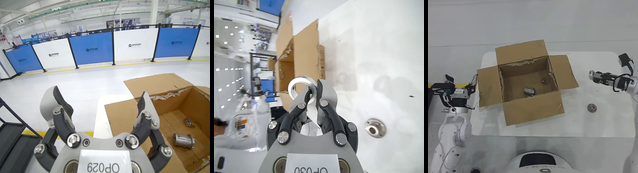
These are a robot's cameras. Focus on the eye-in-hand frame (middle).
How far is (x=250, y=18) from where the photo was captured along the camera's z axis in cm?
334.6

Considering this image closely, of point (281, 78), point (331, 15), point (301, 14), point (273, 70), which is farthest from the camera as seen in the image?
point (301, 14)

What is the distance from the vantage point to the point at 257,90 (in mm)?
585

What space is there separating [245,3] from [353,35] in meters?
5.274

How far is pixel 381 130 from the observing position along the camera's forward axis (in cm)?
20.4

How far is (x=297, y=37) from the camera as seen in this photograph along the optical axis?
0.940 feet

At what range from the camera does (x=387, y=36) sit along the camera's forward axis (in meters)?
0.191

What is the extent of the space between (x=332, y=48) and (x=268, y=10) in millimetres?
4952

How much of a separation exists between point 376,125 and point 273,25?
5.378 meters

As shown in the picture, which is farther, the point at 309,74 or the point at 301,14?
the point at 301,14

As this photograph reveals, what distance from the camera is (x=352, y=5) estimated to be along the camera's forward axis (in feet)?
0.855

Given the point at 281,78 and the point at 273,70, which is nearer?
the point at 281,78

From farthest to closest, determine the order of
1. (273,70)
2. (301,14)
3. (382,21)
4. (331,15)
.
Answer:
(301,14) → (273,70) → (331,15) → (382,21)

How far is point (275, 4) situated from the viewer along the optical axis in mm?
3119

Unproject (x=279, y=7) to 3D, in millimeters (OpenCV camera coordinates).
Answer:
(-1589, -3385, 3286)

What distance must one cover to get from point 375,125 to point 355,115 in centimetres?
6.9

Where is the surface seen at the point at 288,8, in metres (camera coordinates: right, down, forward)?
(-0.999, -2.861, 2.841)

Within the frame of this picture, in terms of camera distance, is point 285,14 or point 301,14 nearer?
point 301,14

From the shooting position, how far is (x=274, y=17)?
372.0 cm

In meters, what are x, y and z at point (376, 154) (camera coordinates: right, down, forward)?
(0.194, 0.224, 0.216)

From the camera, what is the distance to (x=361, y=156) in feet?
0.835

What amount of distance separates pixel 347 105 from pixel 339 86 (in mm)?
82

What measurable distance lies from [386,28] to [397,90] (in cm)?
16.7
